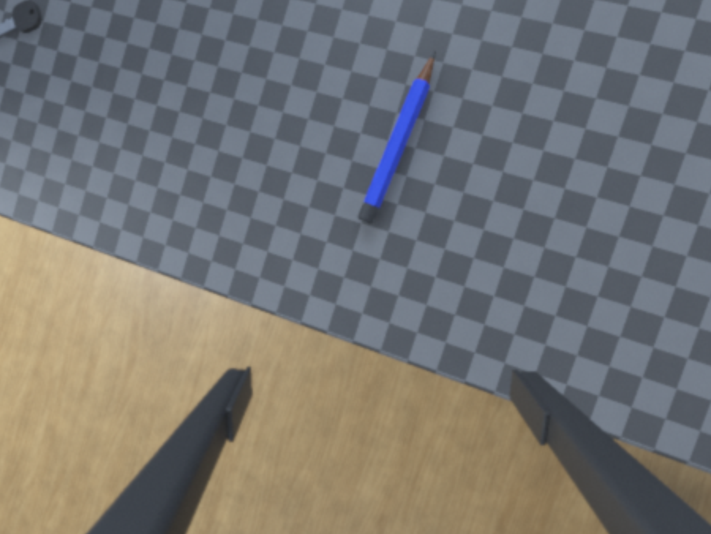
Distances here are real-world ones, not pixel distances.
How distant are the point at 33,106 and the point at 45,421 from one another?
1.382 meters

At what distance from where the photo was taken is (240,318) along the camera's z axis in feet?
3.922

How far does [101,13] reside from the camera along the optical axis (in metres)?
0.273

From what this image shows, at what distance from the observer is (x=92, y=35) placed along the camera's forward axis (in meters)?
0.274

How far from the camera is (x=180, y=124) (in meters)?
0.265

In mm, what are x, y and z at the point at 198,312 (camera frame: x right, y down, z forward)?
(-447, 128, 1216)

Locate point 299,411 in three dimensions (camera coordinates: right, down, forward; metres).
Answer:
(-0.153, 0.393, 1.170)

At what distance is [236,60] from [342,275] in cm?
14.5

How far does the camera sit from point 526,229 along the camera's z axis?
233mm

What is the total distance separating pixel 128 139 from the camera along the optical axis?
0.888ft

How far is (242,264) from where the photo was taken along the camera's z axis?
10.19 inches

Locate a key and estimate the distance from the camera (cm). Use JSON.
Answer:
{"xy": [19, 21], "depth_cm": 27.9}

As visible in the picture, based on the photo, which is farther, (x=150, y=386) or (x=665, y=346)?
(x=150, y=386)

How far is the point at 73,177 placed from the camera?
0.910 feet

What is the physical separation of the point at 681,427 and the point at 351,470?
1.048 m

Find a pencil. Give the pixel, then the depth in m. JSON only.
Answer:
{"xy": [397, 144], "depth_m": 0.235}

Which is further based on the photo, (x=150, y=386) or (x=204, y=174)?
(x=150, y=386)

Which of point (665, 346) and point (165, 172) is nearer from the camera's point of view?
point (665, 346)

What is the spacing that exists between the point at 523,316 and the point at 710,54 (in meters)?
0.159
